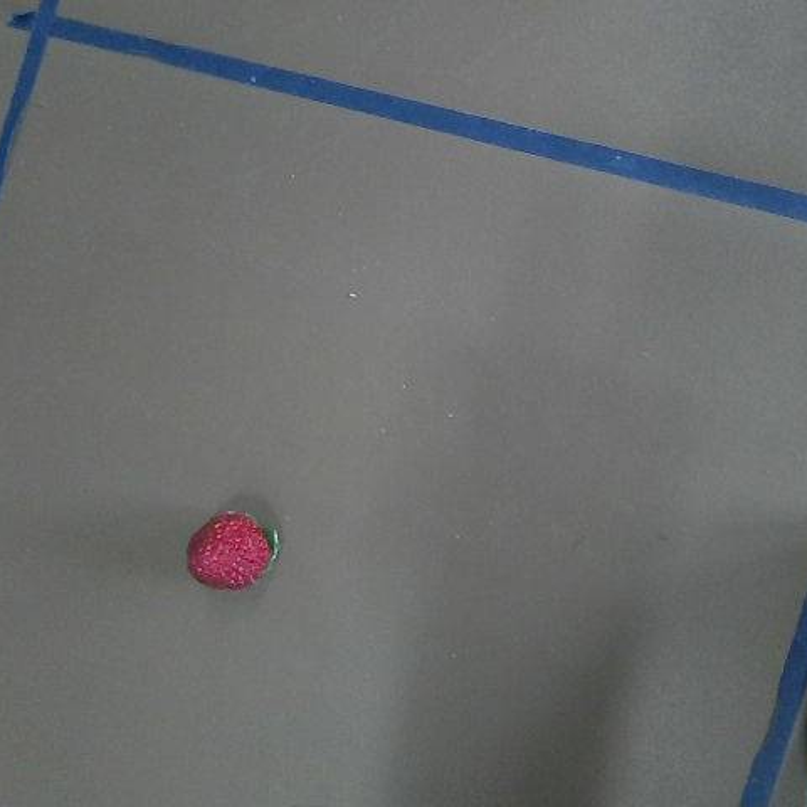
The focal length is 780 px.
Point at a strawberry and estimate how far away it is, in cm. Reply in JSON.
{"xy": [231, 550], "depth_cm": 31.0}
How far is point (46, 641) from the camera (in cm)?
34.9
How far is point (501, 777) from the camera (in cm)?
31.1
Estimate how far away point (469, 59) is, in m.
0.32
